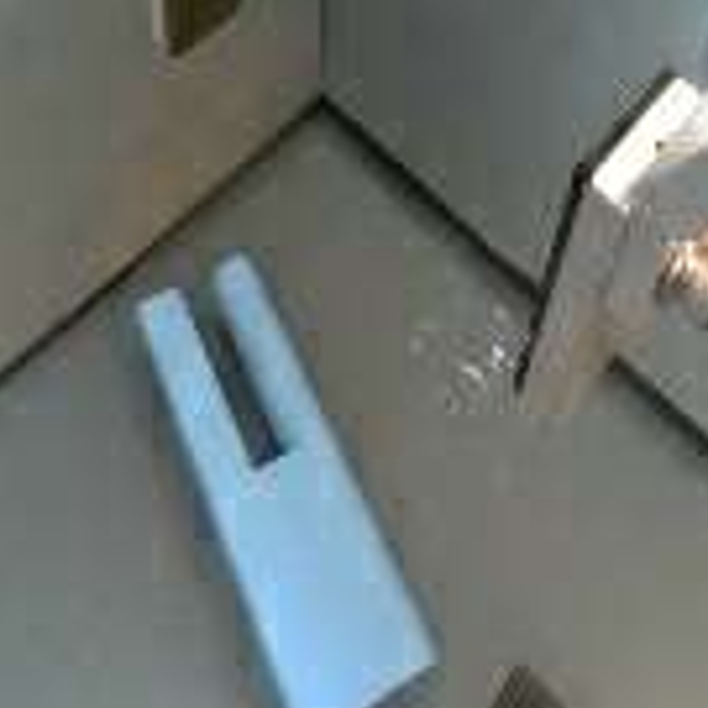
Q1. Determine the additional camera distance of the surface at x=605, y=401 over the flat-lying bar seen at x=285, y=500.
A1. 0.05 meters farther.

Q2. Roughly how far is the surface at x=605, y=401 from the flat-lying bar seen at x=285, y=500 in the actual scene?
A2. Around 0.14 meters.

Q3. Does the surface at x=401, y=317 sit beyond the 0.6 meters mark from the camera? (Y/N)
A3. N.

Q4. Which one is farther, camera-wise: the surface at x=238, y=464 or the surface at x=542, y=354?
A4. The surface at x=238, y=464 sits farther back.

Q5. Which is closer: the surface at x=201, y=689, the surface at x=432, y=212?
A5. The surface at x=201, y=689 is the nearer one.

Q6. 0.4 meters — is the surface at x=359, y=506 closer than that to the camera? (Y/N)
A6. Y.

Q7. Please determine how far apart the surface at x=359, y=506 and the surface at x=238, y=464 are.
A7. Somewhere around 0.05 meters.

